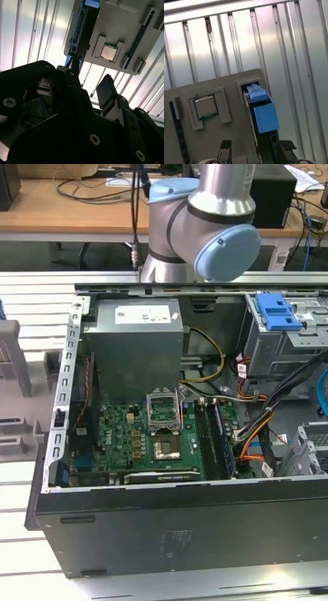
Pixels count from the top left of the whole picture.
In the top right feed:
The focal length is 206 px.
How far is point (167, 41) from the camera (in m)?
0.357
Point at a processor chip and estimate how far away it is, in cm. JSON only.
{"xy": [205, 106], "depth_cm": 34.0}
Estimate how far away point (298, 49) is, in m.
0.363
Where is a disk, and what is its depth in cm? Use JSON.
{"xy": [261, 111], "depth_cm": 20.0}
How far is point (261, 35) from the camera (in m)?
0.361
